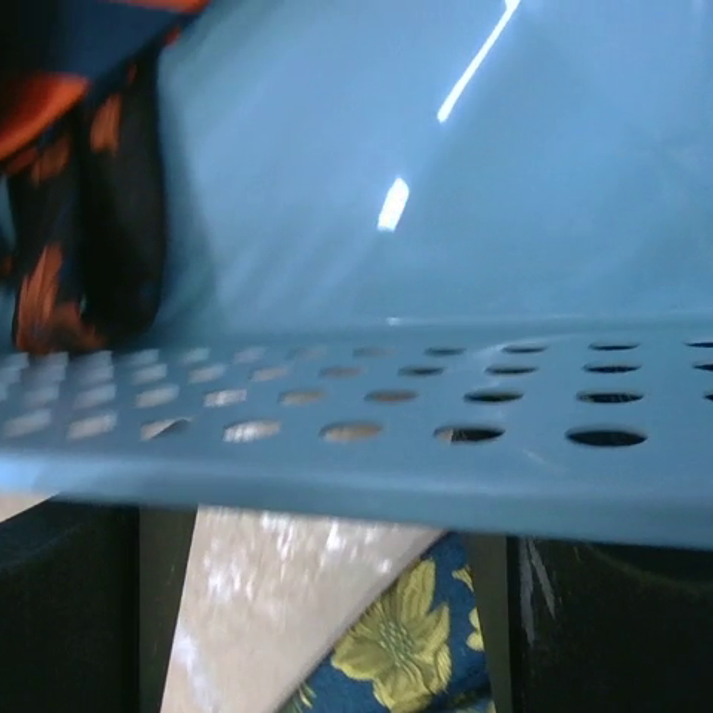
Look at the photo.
Query: How far ahead of your fingertips is the blue basket seen at 559,293, counting only the way the gripper faces? Report lengths in inches. Just the number.
Result: 0.8
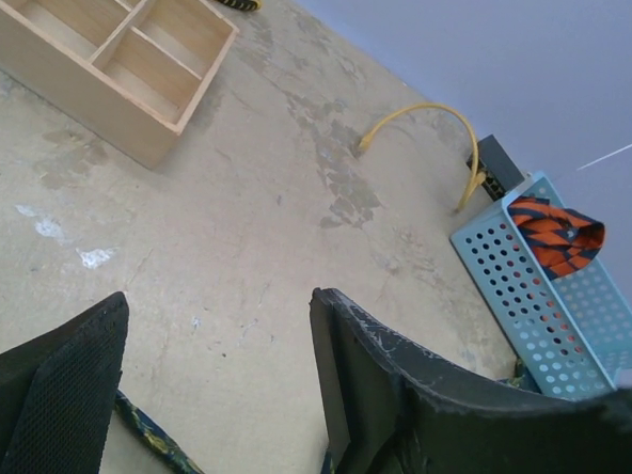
Query: How far ahead of your fingertips is the wooden divider tray seen at 110,17, counting only the way the gripper faces? Report lengths in inches. Just the number.
Result: 11.2
